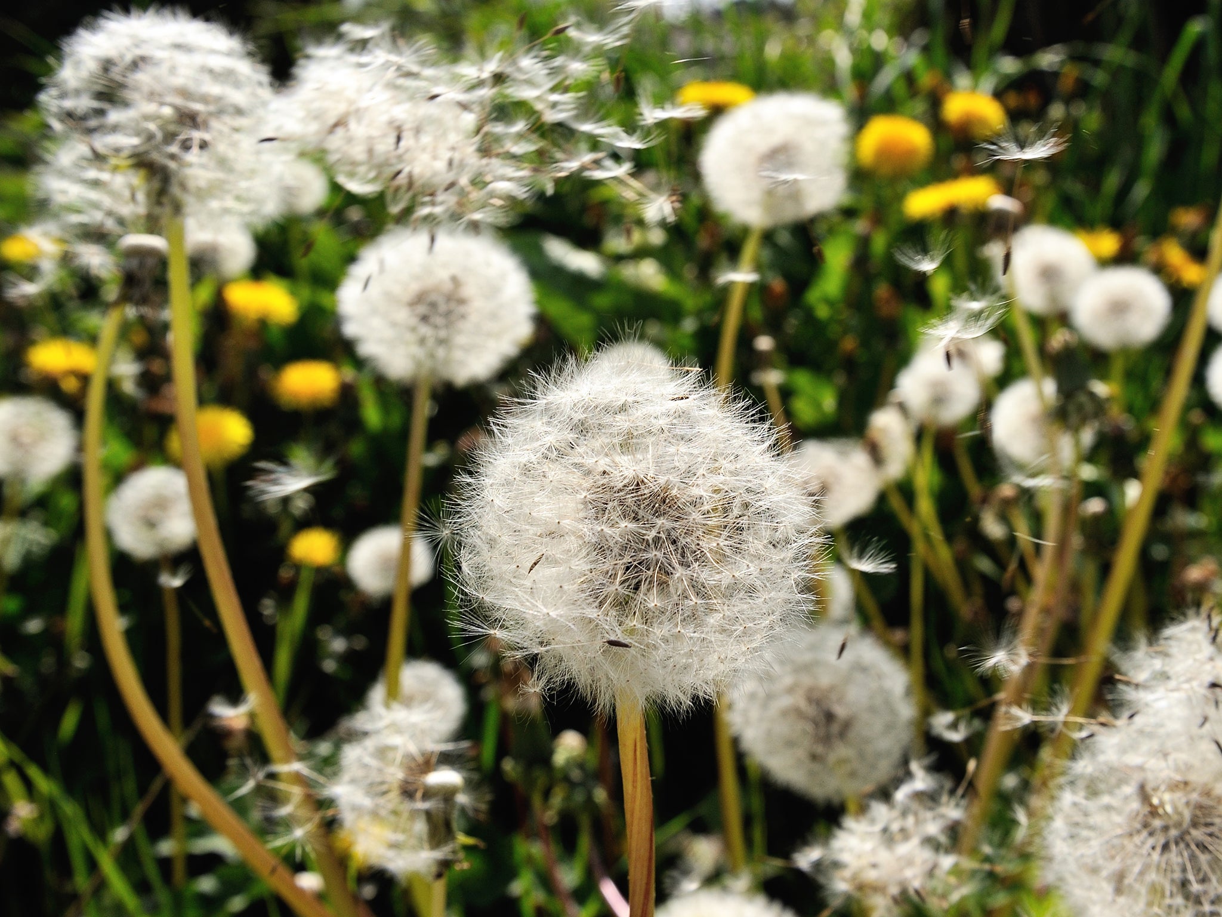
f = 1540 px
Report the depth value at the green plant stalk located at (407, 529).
approximately 11.9 inches
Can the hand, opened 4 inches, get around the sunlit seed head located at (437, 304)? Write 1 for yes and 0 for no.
1
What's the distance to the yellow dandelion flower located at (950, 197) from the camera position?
approximately 19.6 inches
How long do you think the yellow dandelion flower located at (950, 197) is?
approximately 1.2 inches
